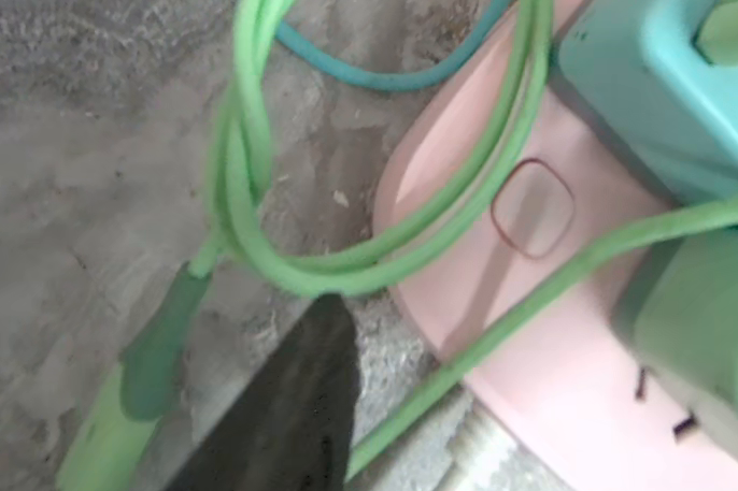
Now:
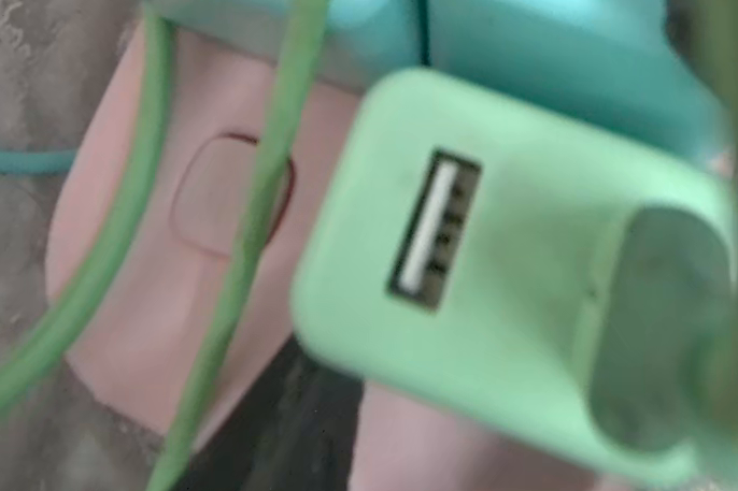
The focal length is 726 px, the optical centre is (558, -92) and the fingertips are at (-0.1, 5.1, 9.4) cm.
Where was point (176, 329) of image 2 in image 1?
[469, 283]
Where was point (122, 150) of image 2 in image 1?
[480, 122]
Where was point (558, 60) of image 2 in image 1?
out of view
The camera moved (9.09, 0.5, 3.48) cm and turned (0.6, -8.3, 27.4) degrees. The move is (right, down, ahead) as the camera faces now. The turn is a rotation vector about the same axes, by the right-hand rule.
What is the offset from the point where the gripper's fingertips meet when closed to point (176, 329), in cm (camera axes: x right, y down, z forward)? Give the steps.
In image 1: (469, 283)
Lens distortion: small
With the camera's turn undone = (469, 283) rotated by (-0.6, 8.3, -27.4) degrees = (757, 270)
Disparity in x = 757 - 176 = 581 px
Pixels from centre = 757 - 558 = 199 px
Depth = (focal length * move right - pixels from centre * move ahead) / disparity = (726 * 9.09 - 199 * 3.48) / 581 = (6599.34 - 692.52) / 581 = 5906.82 / 581 = 10.2 cm
Right of the camera ~ -5.4 cm
Down from the camera ~ 5.5 cm
Offset = (right, down, depth) - fingertips = (-5.4, 5.5, 10.2) - (-0.1, 5.1, 9.4) = (-5.3, 0.4, 0.8) cm
Would the fingertips close on that exact spot? no
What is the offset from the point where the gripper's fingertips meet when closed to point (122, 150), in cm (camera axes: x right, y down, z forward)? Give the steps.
In image 1: (480, 122)
Lens distortion: small
With the camera's turn undone = (480, 122) rotated by (-0.6, 8.3, -27.4) degrees = (691, 118)
Disparity in x = 691 - 122 = 569 px
Pixels from centre = 691 - 558 = 133 px
Depth = (focal length * move right - pixels from centre * move ahead) / disparity = (726 * 9.09 - 133 * 3.48) / 569 = (6599.34 - 462.84) / 569 = 6136.5 / 569 = 10.8 cm
Right of the camera ~ -6.5 cm
Down from the camera ~ 3.4 cm
Offset = (right, down, depth) - fingertips = (-6.5, 3.4, 10.8) - (-0.1, 5.1, 9.4) = (-6.4, -1.7, 1.4) cm
Would the fingertips close on that exact spot? no
